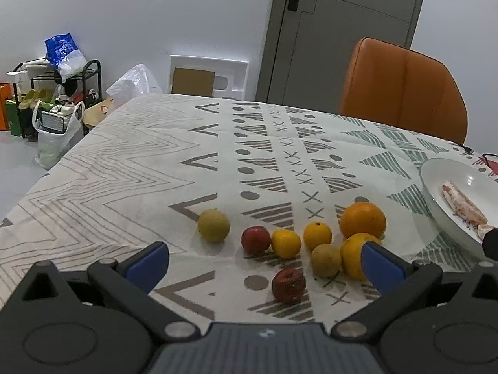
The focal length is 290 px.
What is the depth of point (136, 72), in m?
1.39
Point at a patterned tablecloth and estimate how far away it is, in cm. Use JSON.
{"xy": [120, 183], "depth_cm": 26.4}
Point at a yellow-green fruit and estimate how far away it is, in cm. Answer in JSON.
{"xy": [213, 224], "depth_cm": 22.5}
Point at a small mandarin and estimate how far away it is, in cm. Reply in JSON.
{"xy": [287, 243], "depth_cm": 22.6}
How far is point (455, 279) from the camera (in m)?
0.08
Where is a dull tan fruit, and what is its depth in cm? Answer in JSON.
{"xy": [326, 260], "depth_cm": 21.5}
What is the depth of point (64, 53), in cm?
128.4
